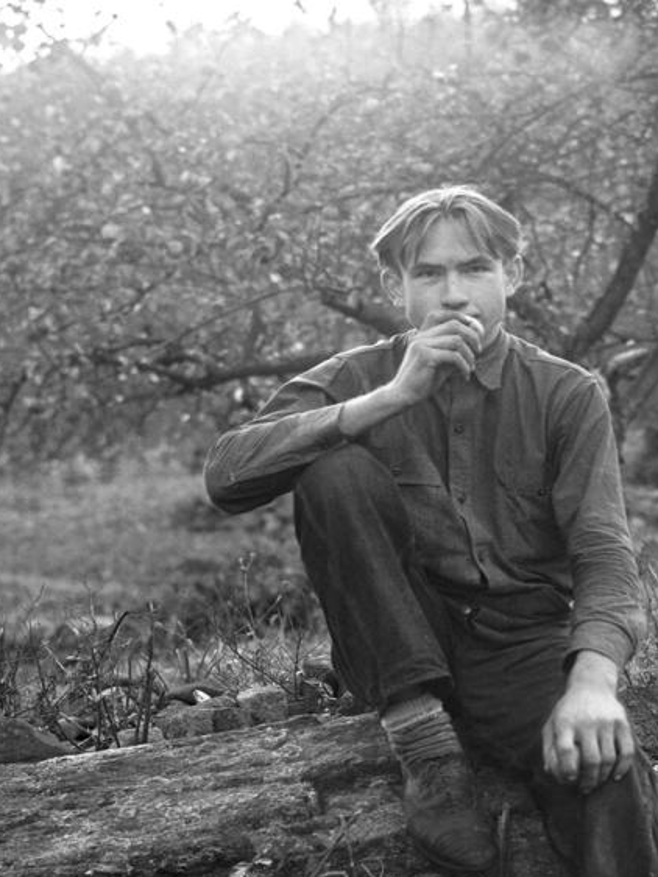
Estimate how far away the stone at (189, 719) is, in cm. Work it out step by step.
Endpoints: (157, 724), (213, 718)
Real span ≈ 17.2 cm
Apparent span = √((213 - 157)² + (724 - 718)²) = 56 px
Focal length ≈ 1390 px
Distance = focal length × real span / apparent span = 1390 × 17.2 / 56 = 426.9 cm
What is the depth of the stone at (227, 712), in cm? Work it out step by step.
Endpoints: (210, 724), (248, 714)
Real span ≈ 12.1 cm
Apparent span = √((248 - 210)² + (724 - 714)²) = 39 px
Distance = focal length × real span / apparent span = 1390 × 12.1 / 39 = 431.3 cm
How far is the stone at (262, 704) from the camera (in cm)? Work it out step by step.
Endpoints: (236, 702), (288, 702)
Real span ≈ 16.1 cm
Apparent span = 288 - 236 = 52 px
Distance = focal length × real span / apparent span = 1390 × 16.1 / 52 = 430.4 cm
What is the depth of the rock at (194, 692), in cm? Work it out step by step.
Endpoints: (166, 701), (218, 686)
Real span ≈ 17.7 cm
Apparent span = √((218 - 166)² + (701 - 686)²) = 54 px
Distance = focal length × real span / apparent span = 1390 × 17.7 / 54 = 455.6 cm
